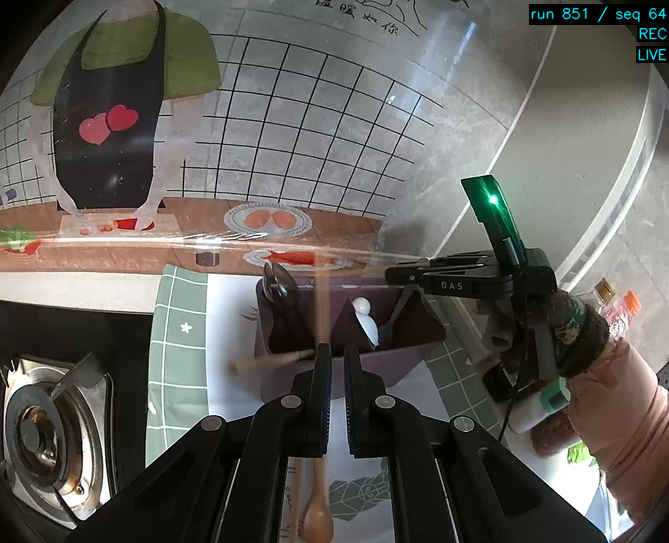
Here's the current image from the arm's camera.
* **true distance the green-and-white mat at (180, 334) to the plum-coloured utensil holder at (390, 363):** 23.4cm
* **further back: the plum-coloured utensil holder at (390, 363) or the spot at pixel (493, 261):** the plum-coloured utensil holder at (390, 363)
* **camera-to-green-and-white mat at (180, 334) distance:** 25.1cm
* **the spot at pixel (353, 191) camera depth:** 32.2cm
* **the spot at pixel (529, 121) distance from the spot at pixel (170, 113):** 48.2cm
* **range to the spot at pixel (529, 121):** 25.4cm
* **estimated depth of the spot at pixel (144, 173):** 21.5cm
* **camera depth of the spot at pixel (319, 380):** 9.0cm
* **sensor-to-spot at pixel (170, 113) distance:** 18.0cm
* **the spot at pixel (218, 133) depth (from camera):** 21.7cm
